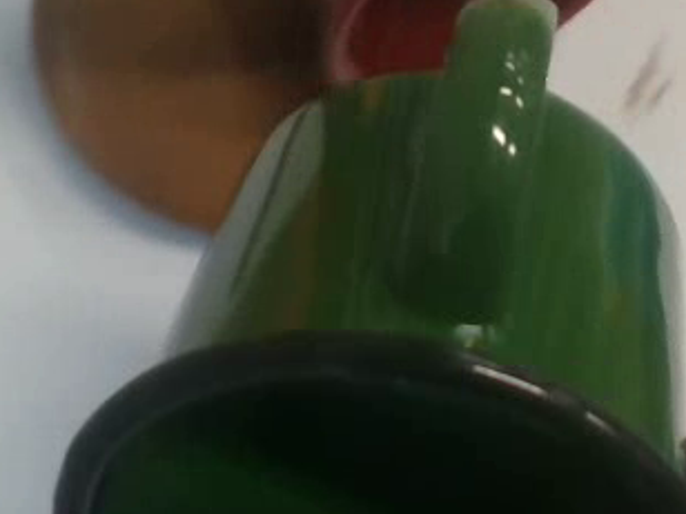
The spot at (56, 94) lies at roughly 45 cm from the camera.
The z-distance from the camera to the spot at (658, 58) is 43 cm.
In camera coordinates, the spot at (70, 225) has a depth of 45 cm.
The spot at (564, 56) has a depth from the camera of 44 cm.
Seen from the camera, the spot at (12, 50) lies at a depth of 46 cm.
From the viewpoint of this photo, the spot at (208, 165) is 44 cm away.
